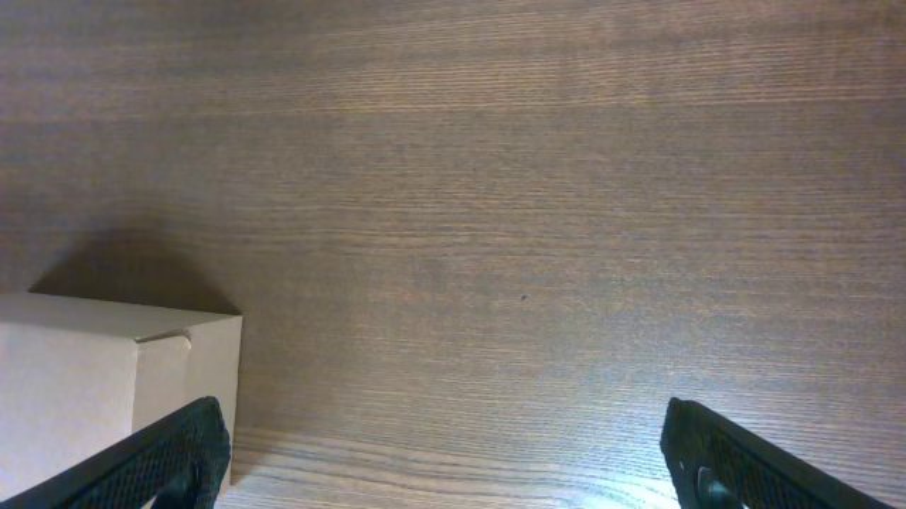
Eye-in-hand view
jaw tips to the box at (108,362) forward along the tool axis: 13 centimeters
L/R of the box w.r.t. gripper: left
